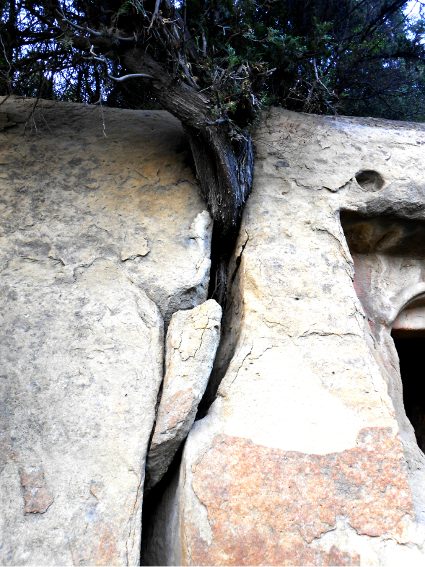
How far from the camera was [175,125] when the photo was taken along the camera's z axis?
278cm

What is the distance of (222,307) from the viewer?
2.39 m

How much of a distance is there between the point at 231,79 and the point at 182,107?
286mm

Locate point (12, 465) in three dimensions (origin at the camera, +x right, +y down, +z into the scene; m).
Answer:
(-0.73, 0.67, 1.59)

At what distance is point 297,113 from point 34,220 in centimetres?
180

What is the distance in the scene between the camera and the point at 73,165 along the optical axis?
2.47 meters

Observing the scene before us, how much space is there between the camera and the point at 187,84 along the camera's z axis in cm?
231

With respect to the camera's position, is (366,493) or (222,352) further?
(222,352)

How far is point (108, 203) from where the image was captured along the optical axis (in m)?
2.35

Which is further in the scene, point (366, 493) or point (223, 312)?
point (223, 312)

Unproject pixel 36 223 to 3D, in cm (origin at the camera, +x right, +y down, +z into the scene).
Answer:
(-89, -30, 221)

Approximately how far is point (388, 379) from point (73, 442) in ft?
5.46

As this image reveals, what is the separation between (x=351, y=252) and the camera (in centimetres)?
279

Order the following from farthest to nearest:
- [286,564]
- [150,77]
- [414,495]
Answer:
[150,77]
[414,495]
[286,564]

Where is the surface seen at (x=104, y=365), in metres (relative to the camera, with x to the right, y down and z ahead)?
(-0.46, 0.35, 1.86)

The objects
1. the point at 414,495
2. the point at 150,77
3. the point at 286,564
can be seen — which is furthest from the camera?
the point at 150,77

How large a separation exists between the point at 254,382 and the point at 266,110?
174 centimetres

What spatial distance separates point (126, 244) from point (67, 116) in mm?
1098

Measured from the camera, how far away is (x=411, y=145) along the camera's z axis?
2.82 m

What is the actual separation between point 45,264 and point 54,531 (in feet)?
3.72

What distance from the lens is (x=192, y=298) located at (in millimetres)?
2129

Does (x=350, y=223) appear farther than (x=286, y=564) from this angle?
Yes

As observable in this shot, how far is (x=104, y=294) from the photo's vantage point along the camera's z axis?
80.3 inches
